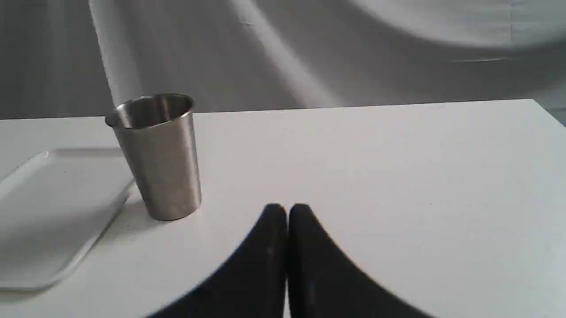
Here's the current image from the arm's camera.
The distance separating the steel cup from the fingertips is 30.5 cm.
